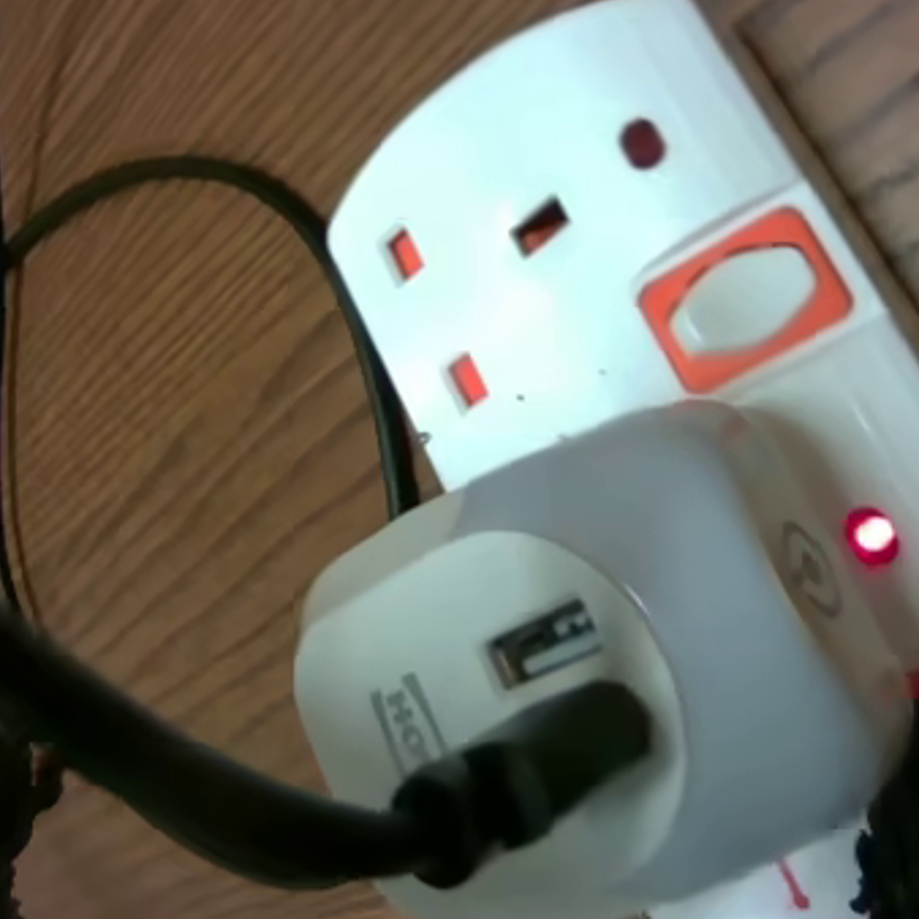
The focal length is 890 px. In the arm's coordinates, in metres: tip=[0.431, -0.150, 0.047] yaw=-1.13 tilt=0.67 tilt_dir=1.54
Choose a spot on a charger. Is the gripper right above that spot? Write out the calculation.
Charger: at (536, 757)
Spot straight below the gripper: (460, 766)
Error right in the image: about 0.019 m
Error up in the image: about 0.015 m
Image right, in the arm's axes = (cos(yaw), sin(yaw)) = (cos(-1.13), sin(-1.13)) = (0.427, -0.904)
Image up, in the arm's axes = (-sin(yaw), cos(yaw)) = (0.904, 0.427)
Move = error right * image right + error up * image up = 0.019 * (0.427, -0.904) + 0.015 * (0.904, 0.427) = (0.022, -0.011) m
Target = tip + move = (0.431, -0.150) + (0.022, -0.011) = (0.453, -0.161) m
Length of the move = sqrt(0.022^2 + (-0.011)^2) = 0.025 m
Lined up (within 0.02 m)? 0.025 >= 0.02, so no
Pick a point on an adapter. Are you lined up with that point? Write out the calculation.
Adapter: at (686, 585)
Spot straight below the gripper: (460, 766)
Error right in the image: about 0.024 m
Error up in the image: about 0.025 m
Image right, in the arm's axes = (cos(yaw), sin(yaw)) = (cos(-1.13), sin(-1.13)) = (0.427, -0.904)
Image up, in the arm's axes = (-sin(yaw), cos(yaw)) = (0.904, 0.427)
Move = error right * image right + error up * image up = 0.024 * (0.427, -0.904) + 0.025 * (0.904, 0.427) = (0.033, -0.011) m
Target = tip + move = (0.431, -0.150) + (0.033, -0.011) = (0.464, -0.161) m
Length of the move = sqrt(0.033^2 + (-0.011)^2) = 0.035 m
Lined up (within 0.02 m)? 0.035 >= 0.02, so no
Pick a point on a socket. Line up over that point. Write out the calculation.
Socket: at (686, 123)
Spot straight below the gripper: (460, 766)
Error right in the image: about 0.009 m
Error up in the image: about 0.072 m
Image right, in the arm's axes = (cos(yaw), sin(yaw)) = (cos(-1.13), sin(-1.13)) = (0.427, -0.904)
Image up, in the arm's axes = (-sin(yaw), cos(yaw)) = (0.904, 0.427)
Move = error right * image right + error up * image up = 0.009 * (0.427, -0.904) + 0.072 * (0.904, 0.427) = (0.069, 0.023) m
Target = tip + move = (0.431, -0.150) + (0.069, 0.023) = (0.500, -0.127) m
Length of the move = sqrt(0.069^2 + 0.023^2) = 0.073 m
Lined up to begin with (within 0.02 m)? 0.073 >= 0.02, so no
